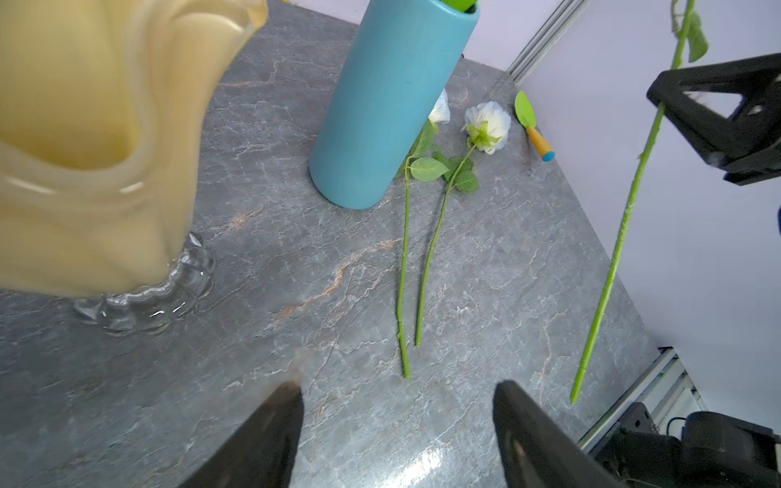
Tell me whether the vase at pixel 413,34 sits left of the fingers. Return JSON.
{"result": false}
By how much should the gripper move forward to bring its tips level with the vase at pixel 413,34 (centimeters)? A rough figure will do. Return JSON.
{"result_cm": 16}
